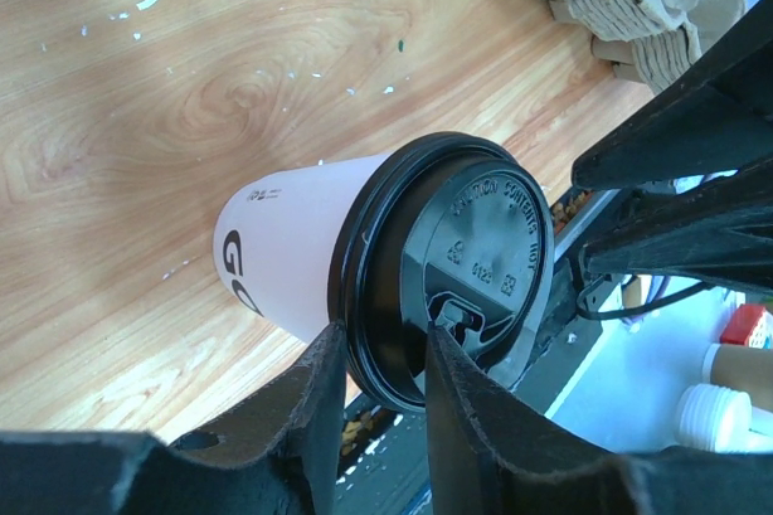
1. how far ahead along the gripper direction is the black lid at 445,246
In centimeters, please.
2.1 centimeters from the fingertips.
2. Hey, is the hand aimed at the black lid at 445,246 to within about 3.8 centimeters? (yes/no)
yes
